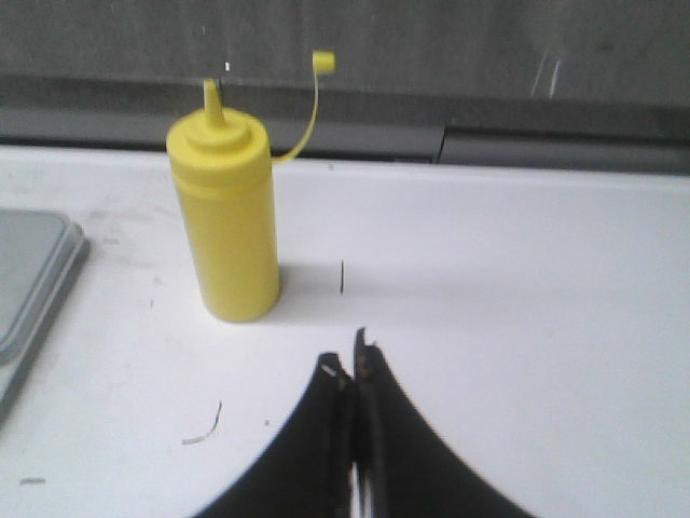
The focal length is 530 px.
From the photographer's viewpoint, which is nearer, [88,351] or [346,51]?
[88,351]

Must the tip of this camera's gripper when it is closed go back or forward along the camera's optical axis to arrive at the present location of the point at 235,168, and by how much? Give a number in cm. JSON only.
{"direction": "forward", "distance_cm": 19.7}

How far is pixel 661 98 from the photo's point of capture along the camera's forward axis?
0.520m

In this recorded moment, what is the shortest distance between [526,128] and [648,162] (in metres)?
0.154

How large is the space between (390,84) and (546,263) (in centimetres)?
22.2

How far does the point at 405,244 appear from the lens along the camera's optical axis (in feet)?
1.620

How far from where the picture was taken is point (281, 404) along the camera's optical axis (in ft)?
1.243

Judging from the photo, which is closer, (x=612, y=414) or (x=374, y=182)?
(x=612, y=414)

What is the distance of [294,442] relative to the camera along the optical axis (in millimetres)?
77

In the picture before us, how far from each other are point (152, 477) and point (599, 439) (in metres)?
0.302

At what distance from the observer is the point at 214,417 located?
1.215ft

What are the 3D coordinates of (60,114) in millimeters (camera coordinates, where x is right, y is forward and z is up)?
(-281, 536, 132)

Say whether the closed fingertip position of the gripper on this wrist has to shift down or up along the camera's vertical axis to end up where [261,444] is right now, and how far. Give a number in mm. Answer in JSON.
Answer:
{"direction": "down", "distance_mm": 101}

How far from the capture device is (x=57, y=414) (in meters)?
0.366

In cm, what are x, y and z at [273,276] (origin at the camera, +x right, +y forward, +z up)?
(-5.4, 41.6, -2.4)

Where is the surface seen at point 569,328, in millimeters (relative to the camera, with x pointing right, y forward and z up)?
(186, 436, -67)

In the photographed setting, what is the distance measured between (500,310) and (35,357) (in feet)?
1.193

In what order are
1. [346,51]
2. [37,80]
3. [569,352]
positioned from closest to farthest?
[569,352] < [37,80] < [346,51]

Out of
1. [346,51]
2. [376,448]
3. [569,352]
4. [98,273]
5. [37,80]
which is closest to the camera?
[376,448]

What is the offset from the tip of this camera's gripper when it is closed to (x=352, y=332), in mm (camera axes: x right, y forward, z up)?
(5, 307, -37)

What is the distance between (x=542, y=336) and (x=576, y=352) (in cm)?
2.7

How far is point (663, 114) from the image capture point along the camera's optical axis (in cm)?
52.2

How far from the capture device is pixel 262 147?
0.321 meters

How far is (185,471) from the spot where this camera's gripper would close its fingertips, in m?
0.275

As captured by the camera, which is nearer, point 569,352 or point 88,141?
point 569,352

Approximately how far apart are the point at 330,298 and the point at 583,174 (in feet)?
1.072

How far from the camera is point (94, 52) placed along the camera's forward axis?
0.523m
